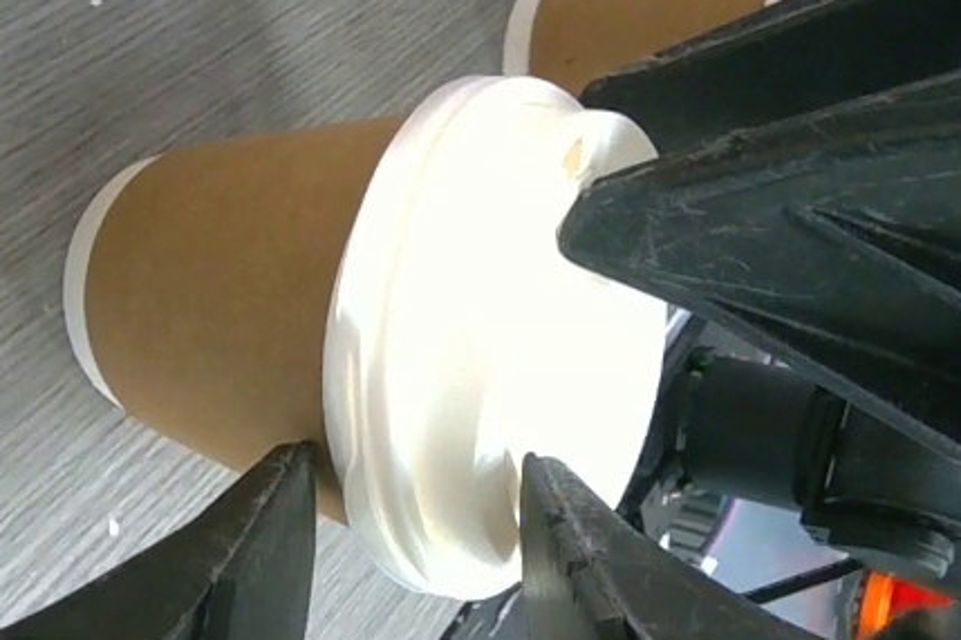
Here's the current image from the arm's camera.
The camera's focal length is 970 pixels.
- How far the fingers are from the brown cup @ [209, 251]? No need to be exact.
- About 2 inches.
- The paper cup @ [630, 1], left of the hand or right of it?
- Hmm, right.
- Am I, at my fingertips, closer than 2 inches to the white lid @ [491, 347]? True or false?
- True.
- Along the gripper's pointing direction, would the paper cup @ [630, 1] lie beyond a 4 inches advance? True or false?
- True.
